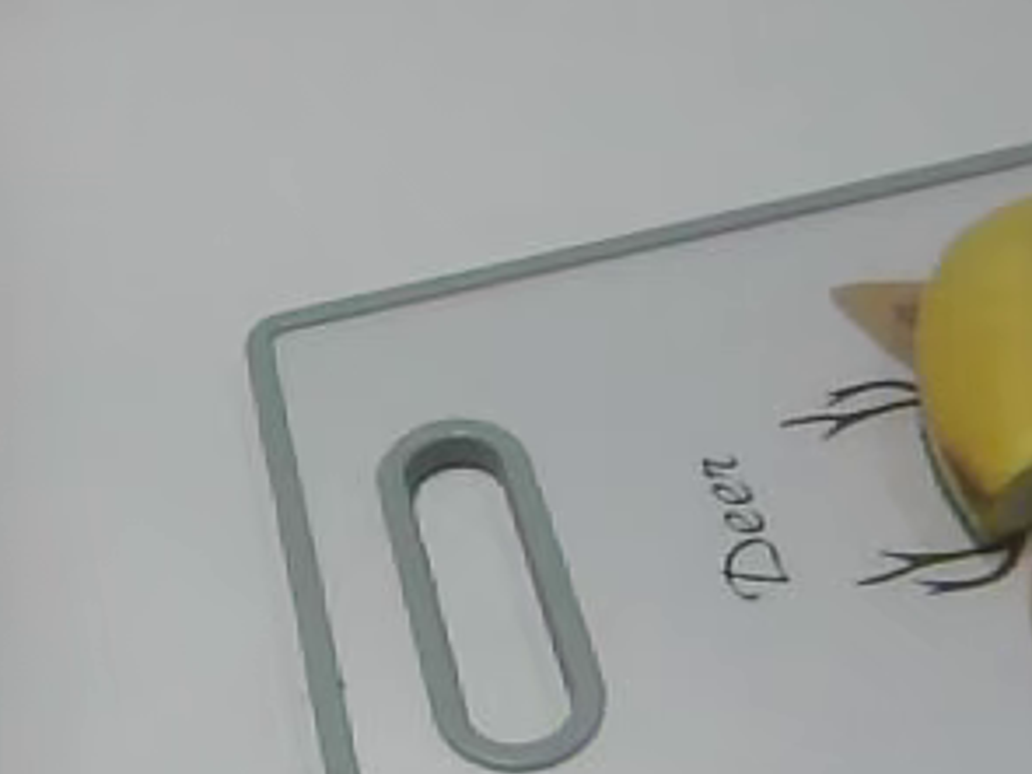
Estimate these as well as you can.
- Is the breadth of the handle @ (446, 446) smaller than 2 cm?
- no
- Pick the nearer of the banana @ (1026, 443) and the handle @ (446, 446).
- the banana
